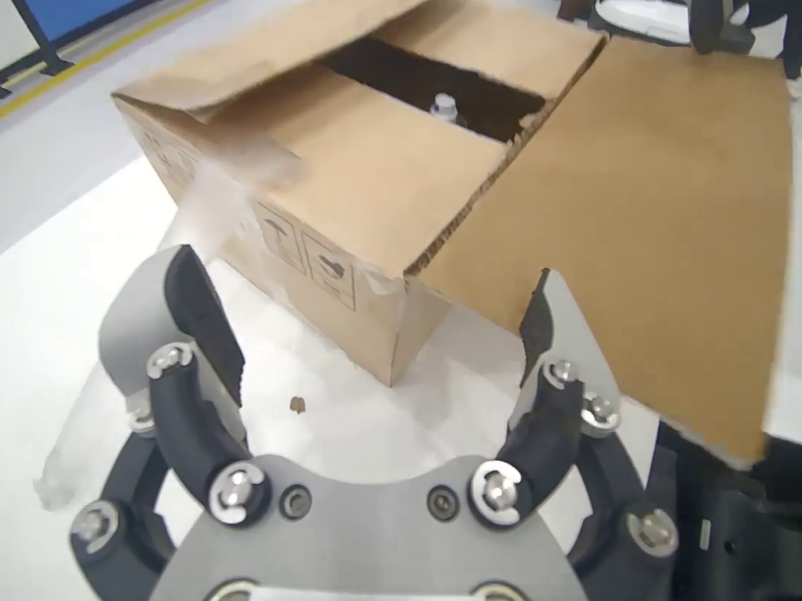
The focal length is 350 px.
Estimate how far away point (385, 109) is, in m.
0.217
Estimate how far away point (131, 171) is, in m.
0.413
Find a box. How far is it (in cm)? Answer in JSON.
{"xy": [628, 167], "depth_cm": 18.6}
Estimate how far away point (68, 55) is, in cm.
181.2
